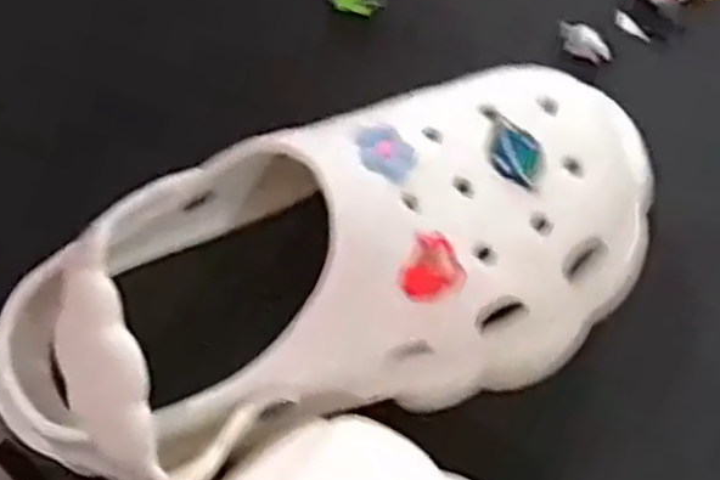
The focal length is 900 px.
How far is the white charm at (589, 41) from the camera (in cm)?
43.8
